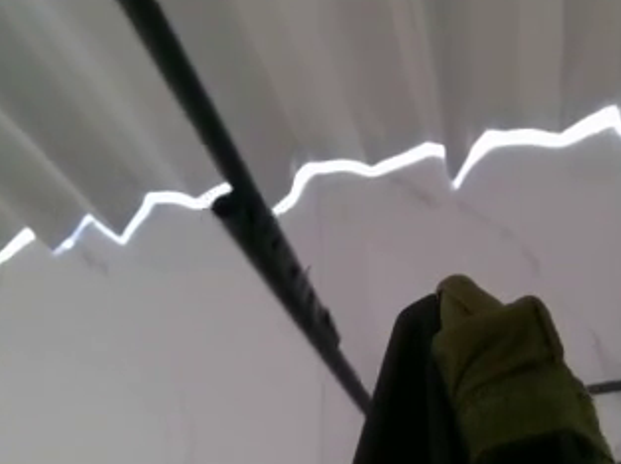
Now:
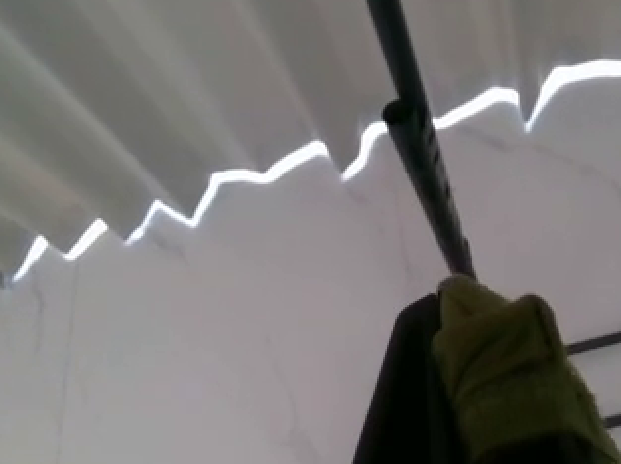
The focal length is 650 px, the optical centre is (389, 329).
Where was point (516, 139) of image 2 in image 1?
[443, 195]
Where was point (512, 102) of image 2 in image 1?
[442, 159]
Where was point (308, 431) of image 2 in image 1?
[203, 463]
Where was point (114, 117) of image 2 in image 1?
[44, 135]
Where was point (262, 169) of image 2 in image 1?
[196, 194]
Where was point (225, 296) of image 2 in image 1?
[142, 319]
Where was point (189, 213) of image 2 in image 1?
[119, 230]
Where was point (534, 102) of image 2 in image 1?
[463, 161]
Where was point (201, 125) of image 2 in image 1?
[135, 149]
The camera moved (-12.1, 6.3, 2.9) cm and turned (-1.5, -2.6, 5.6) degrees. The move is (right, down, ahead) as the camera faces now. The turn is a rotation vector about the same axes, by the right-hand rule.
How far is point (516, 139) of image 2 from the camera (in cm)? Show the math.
In image 1: (443, 195)
Lens distortion: small
Corrected for the turn = (443, 195) rotated by (1.5, 2.6, -5.6) degrees = (459, 170)
Parallax in x = 459 - 516 = -57 px
Pixels from centre = 459 - 389 = 70 px
Depth = (focal length * move right - pixels from centre * move ahead) / parallax = (650 * (-12.1) - 70 * 2.9) / (-57) = (-7865 - 203) / (-57) = -8068 / (-57) = 141.5 cm
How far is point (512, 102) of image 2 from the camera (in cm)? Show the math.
In image 1: (442, 159)
Lens distortion: small
Corrected for the turn = (442, 159) rotated by (1.5, 2.6, -5.6) degrees = (454, 134)
Parallax in x = 454 - 512 = -58 px
Pixels from centre = 454 - 389 = 65 px
Depth = (focal length * move right - pixels from centre * move ahead) / parallax = (650 * (-12.1) - 65 * 2.9) / (-58) = (-7865 - 188.5) / (-58) = -8053.5 / (-58) = 138.9 cm
